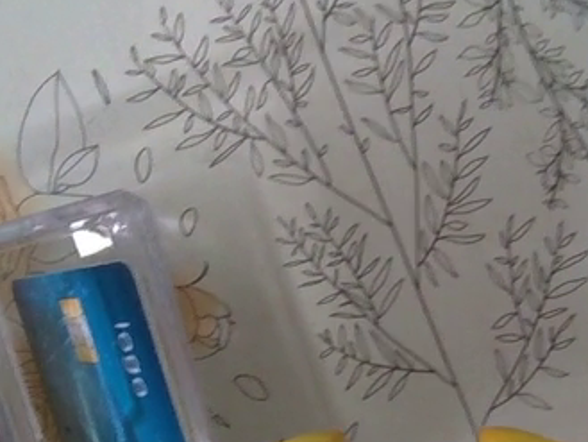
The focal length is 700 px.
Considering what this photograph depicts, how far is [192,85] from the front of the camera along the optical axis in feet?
0.514

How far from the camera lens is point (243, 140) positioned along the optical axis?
0.515 feet

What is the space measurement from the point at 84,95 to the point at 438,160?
7.8 cm

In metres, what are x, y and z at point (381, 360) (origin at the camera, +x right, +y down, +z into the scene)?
(0.020, 0.032, 0.160)

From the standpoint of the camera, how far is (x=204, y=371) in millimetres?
162

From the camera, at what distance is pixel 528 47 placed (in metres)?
0.151

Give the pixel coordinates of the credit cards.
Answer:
(104, 376)

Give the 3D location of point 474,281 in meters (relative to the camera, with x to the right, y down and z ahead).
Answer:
(0.041, 0.014, 0.157)

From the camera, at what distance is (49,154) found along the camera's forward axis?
160 millimetres

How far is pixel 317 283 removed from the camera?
159 mm

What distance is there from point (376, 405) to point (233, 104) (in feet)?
0.246

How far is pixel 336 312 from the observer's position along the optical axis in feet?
0.522

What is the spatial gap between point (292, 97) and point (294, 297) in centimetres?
4.5

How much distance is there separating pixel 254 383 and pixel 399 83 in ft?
0.246

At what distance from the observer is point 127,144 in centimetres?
15.9
